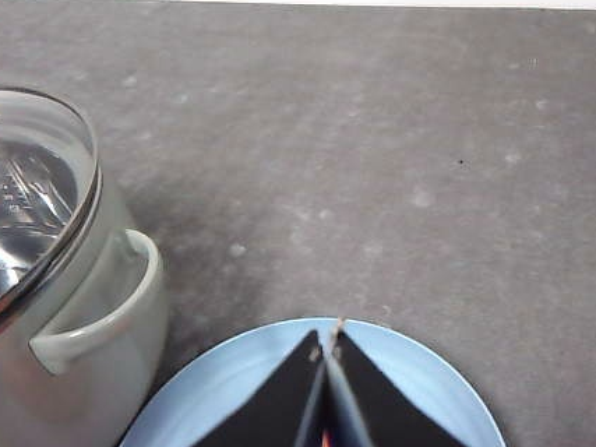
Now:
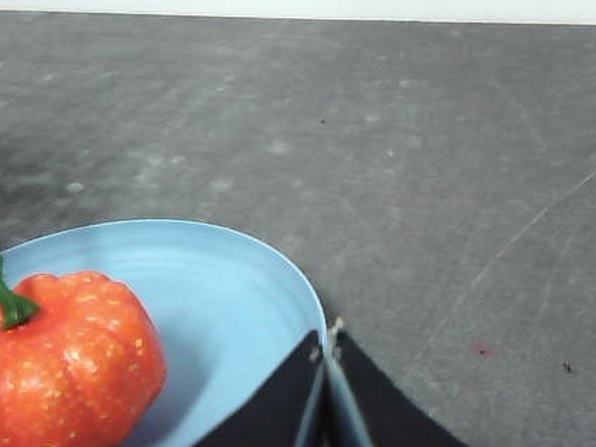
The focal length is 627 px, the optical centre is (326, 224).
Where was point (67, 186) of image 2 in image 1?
[230, 248]
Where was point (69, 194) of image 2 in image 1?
[233, 259]
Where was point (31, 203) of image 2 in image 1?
[201, 268]
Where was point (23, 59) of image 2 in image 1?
[154, 72]
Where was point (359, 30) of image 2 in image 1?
[484, 22]
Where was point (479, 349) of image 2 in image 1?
out of view
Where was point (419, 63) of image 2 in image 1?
[555, 75]
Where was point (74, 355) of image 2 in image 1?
out of view
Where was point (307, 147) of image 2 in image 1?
[450, 198]
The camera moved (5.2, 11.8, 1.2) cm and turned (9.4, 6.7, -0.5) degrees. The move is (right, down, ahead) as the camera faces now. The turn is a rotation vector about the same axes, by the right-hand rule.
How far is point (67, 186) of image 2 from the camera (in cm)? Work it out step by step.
In image 1: (230, 248)
Lens distortion: small
Corrected for the turn = (230, 248) rotated by (-9.4, -6.7, 0.5) degrees = (150, 353)
Shift in y = 353 - 186 = 167 px
Pixels from centre = 353 - 224 = 129 px
Depth = (focal length · move down - pixels from centre · move ahead) / shift = (627 · 11.8 - 129 · 1.2) / 167 = (7398.6 - 154.8) / 167 = 7243.8 / 167 = 43.4 cm
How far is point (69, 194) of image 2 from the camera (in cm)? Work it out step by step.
In image 1: (233, 259)
Lens distortion: small
Corrected for the turn = (233, 259) rotated by (-9.4, -6.7, 0.5) degrees = (152, 365)
Shift in y = 365 - 194 = 171 px
Pixels from centre = 365 - 224 = 141 px
Depth = (focal length · move down - pixels from centre · move ahead) / shift = (627 · 11.8 - 141 · 1.2) / 171 = (7398.6 - 169.2) / 171 = 7229.4 / 171 = 42.3 cm
